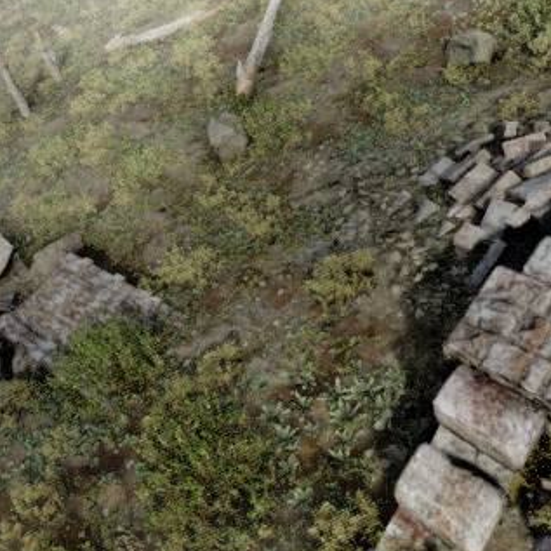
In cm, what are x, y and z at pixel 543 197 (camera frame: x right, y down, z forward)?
(352, -108, 778)

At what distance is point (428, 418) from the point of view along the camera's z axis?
6.89 m

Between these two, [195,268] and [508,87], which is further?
[508,87]

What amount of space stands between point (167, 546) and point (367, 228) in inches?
214

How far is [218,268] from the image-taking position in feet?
31.6

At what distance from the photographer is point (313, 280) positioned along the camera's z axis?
854 centimetres

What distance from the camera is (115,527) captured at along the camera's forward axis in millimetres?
7250

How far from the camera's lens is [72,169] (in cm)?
1352

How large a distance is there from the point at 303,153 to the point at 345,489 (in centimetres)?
688

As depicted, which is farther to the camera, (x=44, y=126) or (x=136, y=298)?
(x=44, y=126)

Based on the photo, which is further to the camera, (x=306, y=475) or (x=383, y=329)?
(x=383, y=329)

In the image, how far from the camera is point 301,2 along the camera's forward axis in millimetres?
14466

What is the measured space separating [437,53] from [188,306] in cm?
773

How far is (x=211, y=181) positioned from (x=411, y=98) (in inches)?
175

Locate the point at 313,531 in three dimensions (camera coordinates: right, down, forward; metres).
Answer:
(0.37, 2.75, 6.36)

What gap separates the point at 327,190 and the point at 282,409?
4.50 meters

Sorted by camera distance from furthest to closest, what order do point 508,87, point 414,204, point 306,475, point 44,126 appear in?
point 44,126, point 508,87, point 414,204, point 306,475

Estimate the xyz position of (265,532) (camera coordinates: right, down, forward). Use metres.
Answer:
(-0.16, 2.90, 6.62)

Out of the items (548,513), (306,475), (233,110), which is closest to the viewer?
(548,513)

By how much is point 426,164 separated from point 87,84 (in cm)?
1085

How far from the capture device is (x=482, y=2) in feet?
40.9

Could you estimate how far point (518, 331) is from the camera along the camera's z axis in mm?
6195

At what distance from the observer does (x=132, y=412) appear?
826cm
